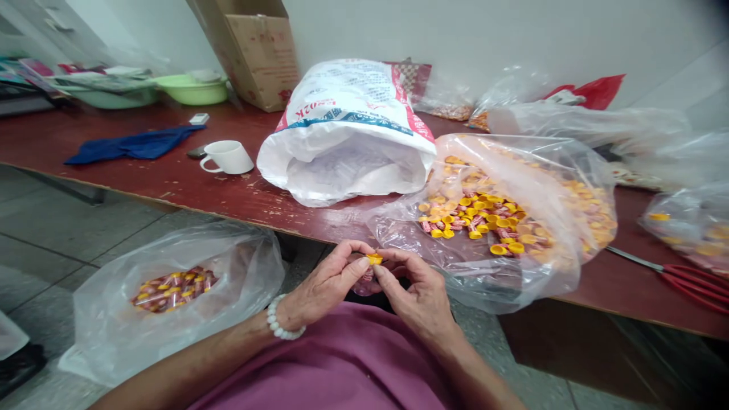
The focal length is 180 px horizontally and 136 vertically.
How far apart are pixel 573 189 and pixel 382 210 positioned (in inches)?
20.43

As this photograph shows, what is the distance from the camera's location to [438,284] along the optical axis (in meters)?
0.197

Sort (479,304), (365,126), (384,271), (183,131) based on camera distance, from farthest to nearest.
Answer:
(183,131) > (365,126) > (479,304) > (384,271)

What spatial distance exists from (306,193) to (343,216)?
0.131 meters

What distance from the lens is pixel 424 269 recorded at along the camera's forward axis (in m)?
0.205

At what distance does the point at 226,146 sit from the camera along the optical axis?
19.04 inches

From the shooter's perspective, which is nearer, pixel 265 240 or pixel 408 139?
pixel 408 139

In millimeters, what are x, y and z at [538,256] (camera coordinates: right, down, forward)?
(345, 129, 337)

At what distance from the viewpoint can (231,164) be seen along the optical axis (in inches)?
20.15

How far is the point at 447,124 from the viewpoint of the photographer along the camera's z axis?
3.291ft

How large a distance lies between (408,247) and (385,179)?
10.42 inches

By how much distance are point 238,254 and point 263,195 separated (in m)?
0.329

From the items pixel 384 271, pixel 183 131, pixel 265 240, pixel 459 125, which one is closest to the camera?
pixel 384 271

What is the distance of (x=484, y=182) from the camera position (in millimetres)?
427

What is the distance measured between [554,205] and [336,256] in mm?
387

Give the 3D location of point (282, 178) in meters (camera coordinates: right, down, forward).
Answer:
(-0.198, -0.092, 0.479)

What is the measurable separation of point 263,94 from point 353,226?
963 millimetres

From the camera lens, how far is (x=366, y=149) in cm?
59.7

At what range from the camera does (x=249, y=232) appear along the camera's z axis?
54.0 cm

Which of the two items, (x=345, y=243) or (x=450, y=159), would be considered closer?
(x=345, y=243)

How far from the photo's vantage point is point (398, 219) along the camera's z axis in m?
0.426

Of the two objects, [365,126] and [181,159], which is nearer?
[365,126]

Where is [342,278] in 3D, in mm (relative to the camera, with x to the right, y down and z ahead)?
(-15, 105, 192)
